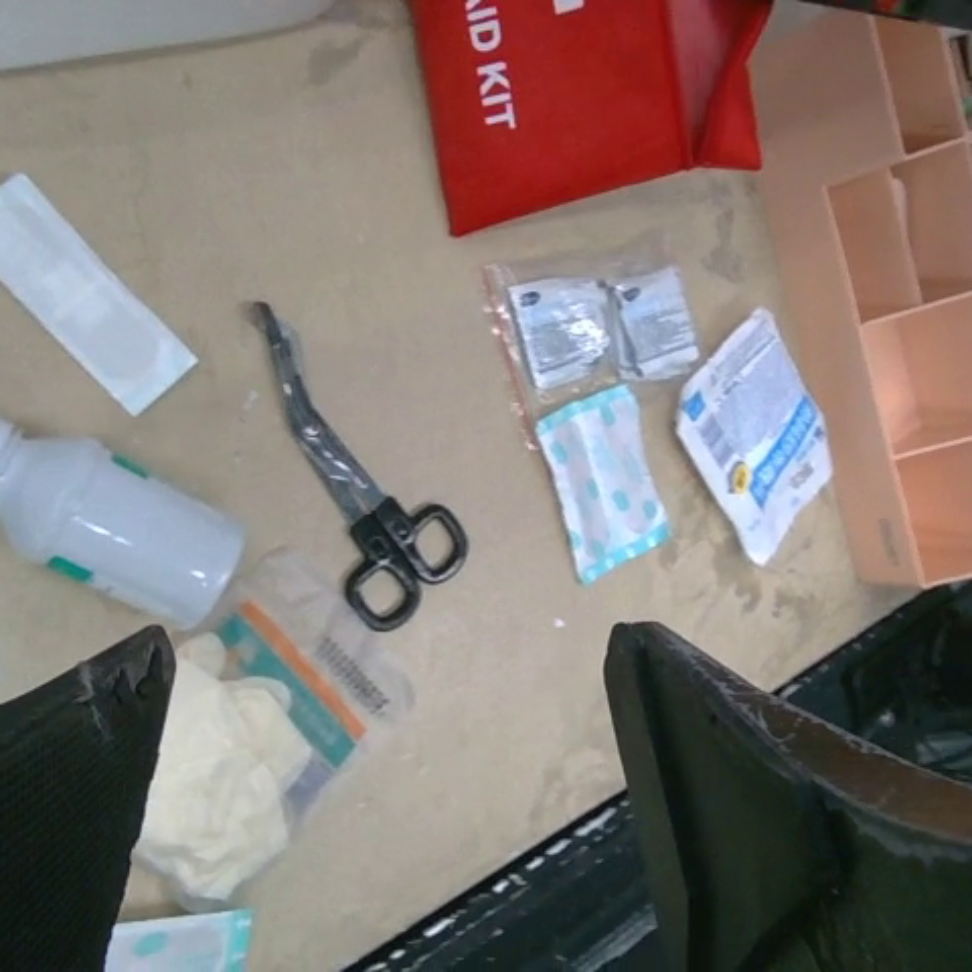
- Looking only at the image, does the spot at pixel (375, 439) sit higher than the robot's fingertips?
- yes
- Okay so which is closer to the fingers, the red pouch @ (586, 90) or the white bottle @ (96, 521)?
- the white bottle
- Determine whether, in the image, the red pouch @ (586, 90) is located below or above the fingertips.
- above
